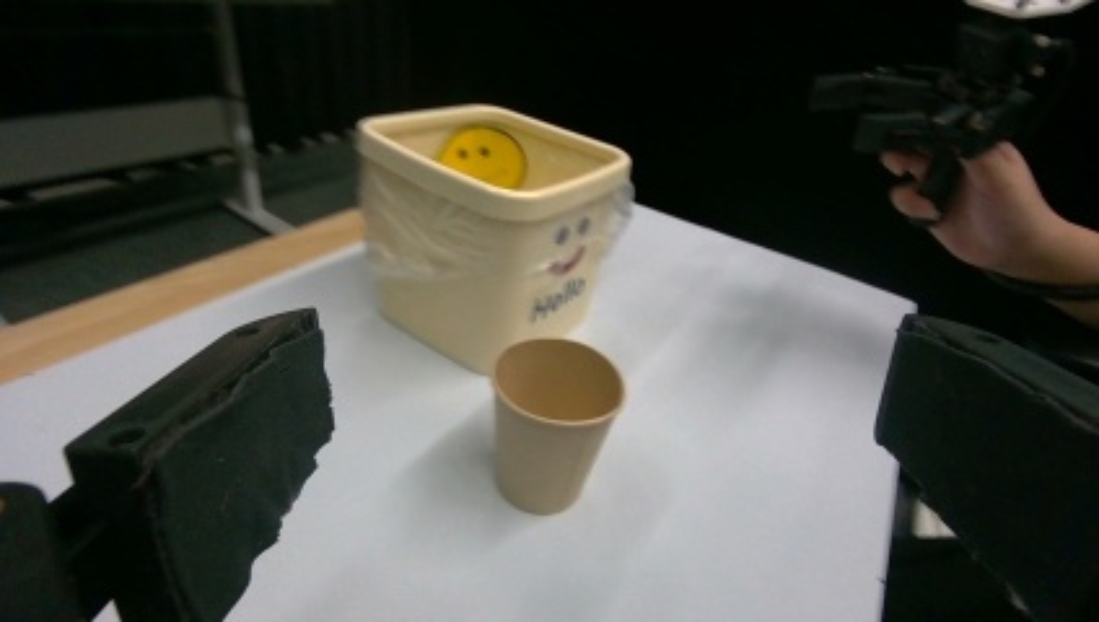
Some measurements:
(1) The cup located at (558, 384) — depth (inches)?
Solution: around 13.6 in
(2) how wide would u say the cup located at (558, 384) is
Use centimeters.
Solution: around 6.0 cm
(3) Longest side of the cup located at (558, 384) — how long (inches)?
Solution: around 3.9 in
